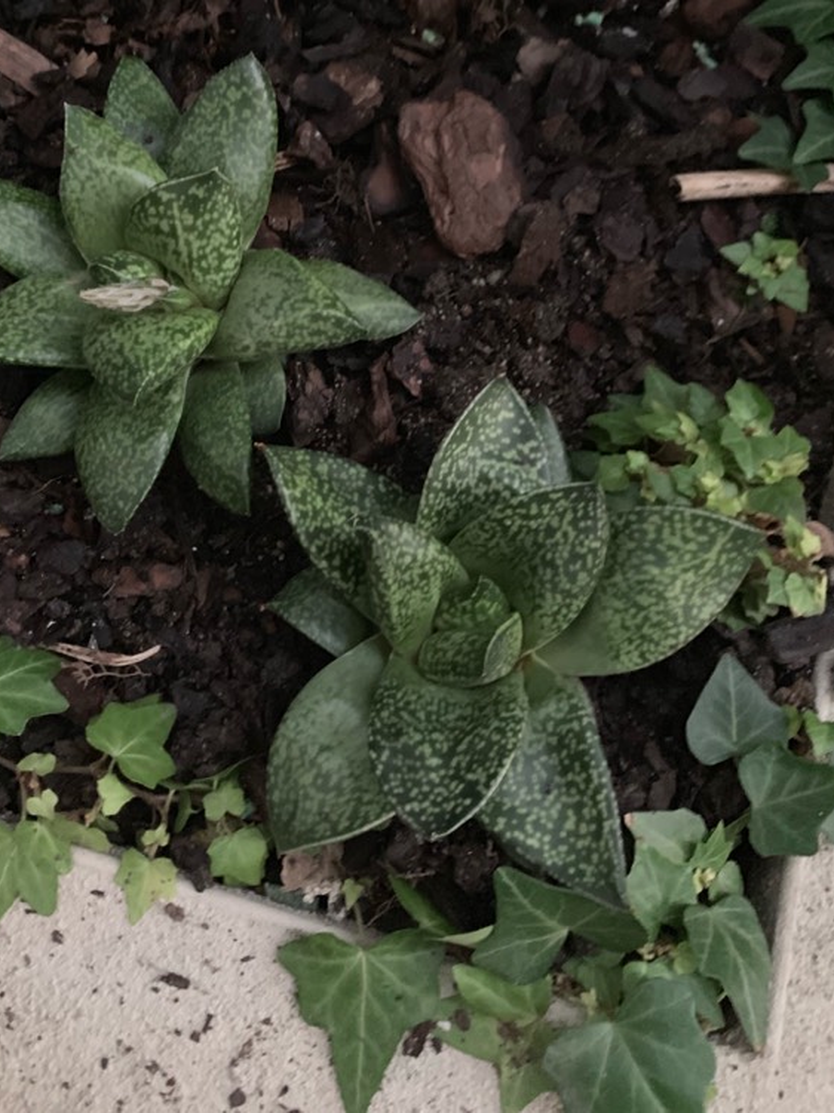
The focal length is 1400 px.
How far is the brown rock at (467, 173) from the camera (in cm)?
57.9
